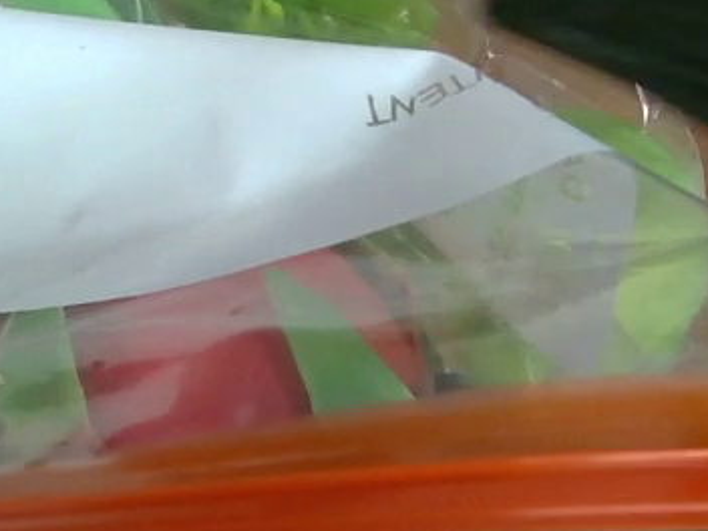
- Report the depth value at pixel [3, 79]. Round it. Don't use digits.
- Five inches
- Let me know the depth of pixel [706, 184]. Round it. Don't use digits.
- Thirteen inches
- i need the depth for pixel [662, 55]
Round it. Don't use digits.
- Five inches
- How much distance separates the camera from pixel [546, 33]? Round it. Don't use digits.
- Five inches
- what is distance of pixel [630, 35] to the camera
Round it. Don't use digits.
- Five inches
